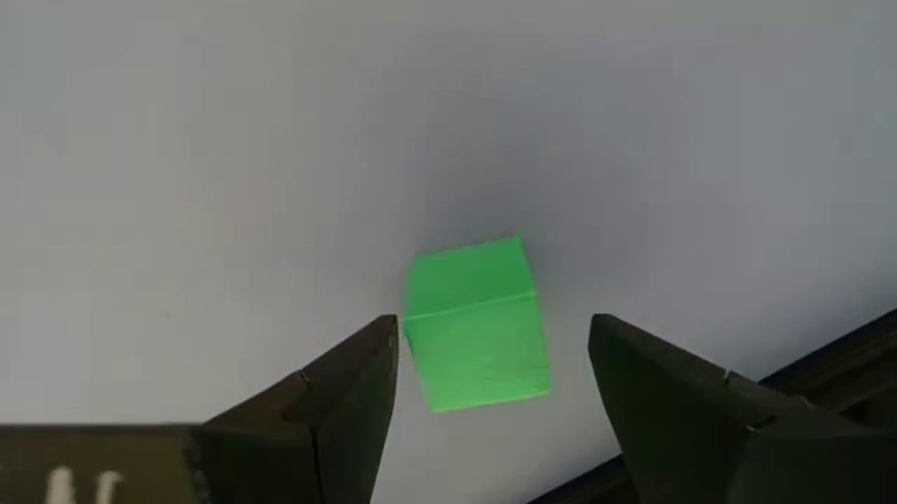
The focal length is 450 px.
- the loose green block range from camera: 10.2 centimetres
- the loose green block grasp width: 3.1 centimetres
